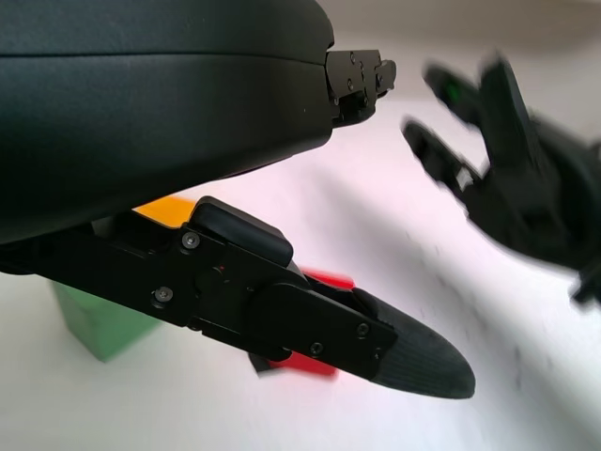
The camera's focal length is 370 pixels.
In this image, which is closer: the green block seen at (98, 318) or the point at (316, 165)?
The green block seen at (98, 318)

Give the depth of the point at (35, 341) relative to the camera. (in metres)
0.235 metres

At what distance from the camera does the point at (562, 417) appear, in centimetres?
25.5 centimetres

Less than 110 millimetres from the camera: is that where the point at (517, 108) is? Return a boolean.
False

